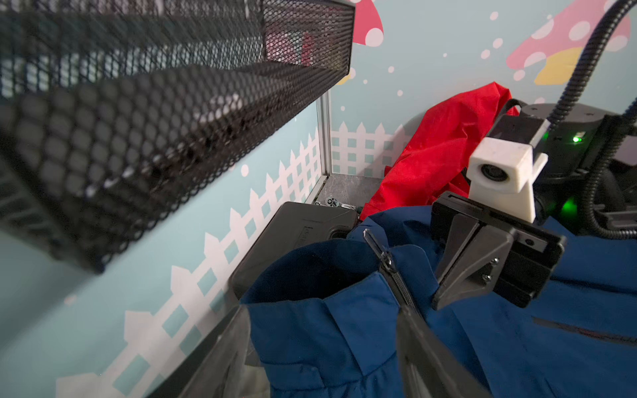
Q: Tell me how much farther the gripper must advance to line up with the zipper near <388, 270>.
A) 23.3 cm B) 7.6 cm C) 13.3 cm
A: B) 7.6 cm
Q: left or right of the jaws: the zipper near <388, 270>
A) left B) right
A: B) right
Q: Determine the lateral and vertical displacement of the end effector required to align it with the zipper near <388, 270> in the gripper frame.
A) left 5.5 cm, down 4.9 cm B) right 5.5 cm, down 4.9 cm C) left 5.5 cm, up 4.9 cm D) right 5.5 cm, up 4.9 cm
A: B) right 5.5 cm, down 4.9 cm
